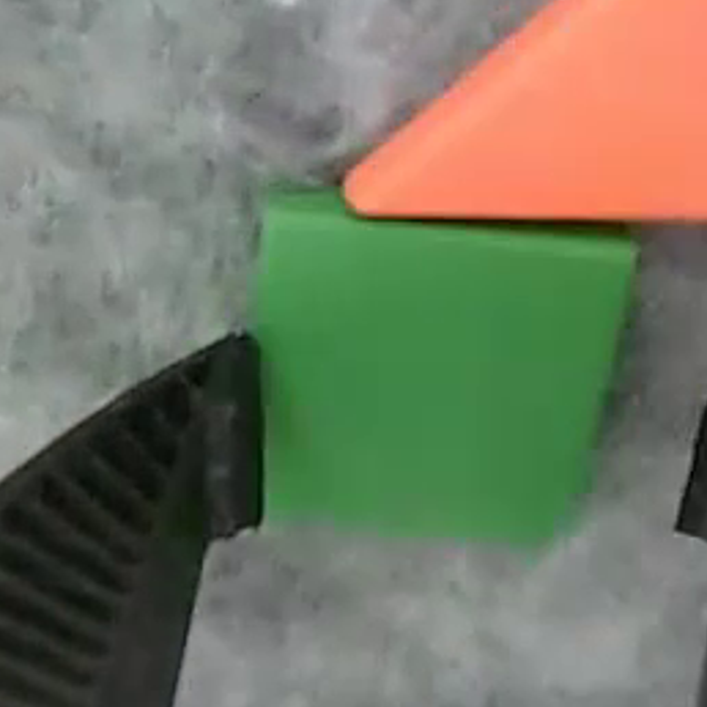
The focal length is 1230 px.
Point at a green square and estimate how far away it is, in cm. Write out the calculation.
Position in the image: (434, 352)
Edge pixels: (262, 351), (605, 391)
Span in the image = sqrt((605 - 262)**2 + (391 - 351)**2) = 345 px
Physical span ~ 3.3 cm
Depth = focal length * physical span / span in the image = 1230 * 3.3 / 345 = 11.8 cm
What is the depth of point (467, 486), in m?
0.12
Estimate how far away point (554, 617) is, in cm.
14.1
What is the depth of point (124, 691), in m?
0.09
